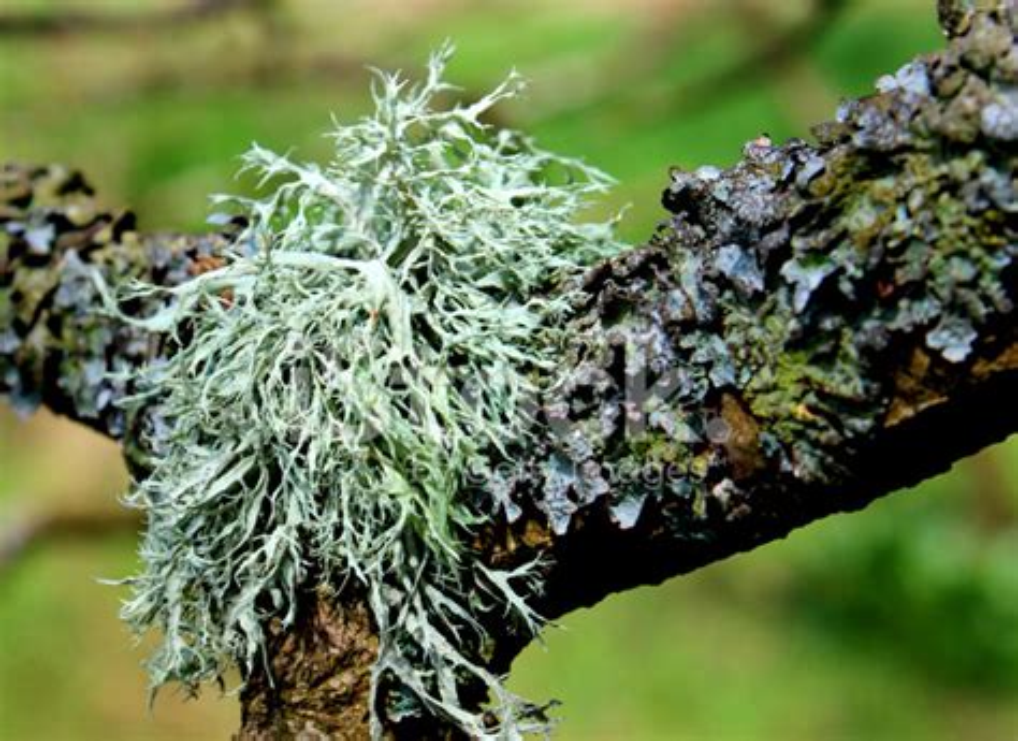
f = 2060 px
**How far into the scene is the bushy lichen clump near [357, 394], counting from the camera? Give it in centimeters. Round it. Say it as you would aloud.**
twenty-two centimetres

